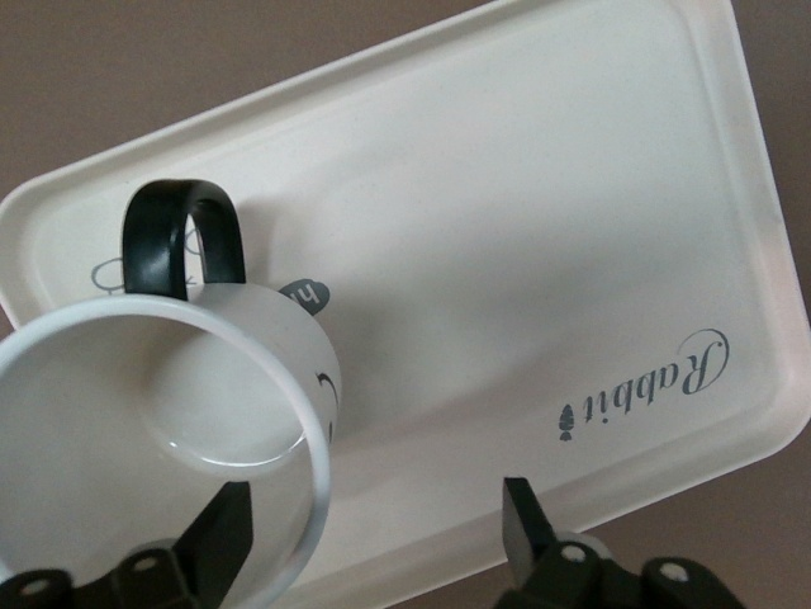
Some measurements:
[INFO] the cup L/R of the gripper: left
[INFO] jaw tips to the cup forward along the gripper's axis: 4.4 cm
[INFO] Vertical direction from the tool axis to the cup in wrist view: up
